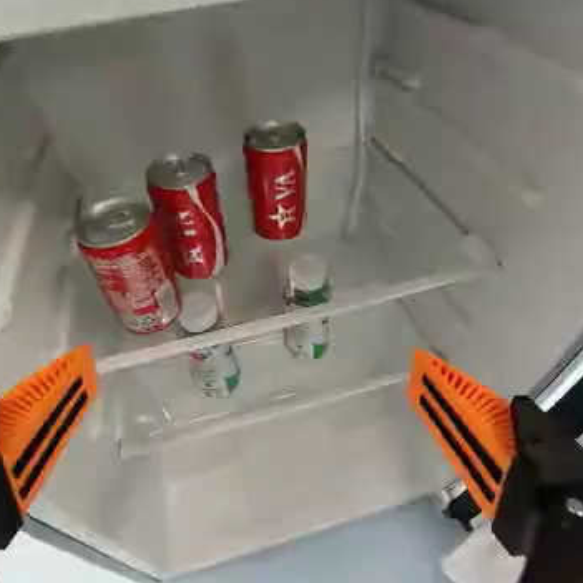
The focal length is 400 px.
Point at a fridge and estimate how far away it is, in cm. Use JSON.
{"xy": [517, 48], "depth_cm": 28.3}
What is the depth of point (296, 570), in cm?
50.8
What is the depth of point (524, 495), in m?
0.11
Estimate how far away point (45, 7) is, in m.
0.16
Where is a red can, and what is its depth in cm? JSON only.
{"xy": [181, 181], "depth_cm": 31.2}
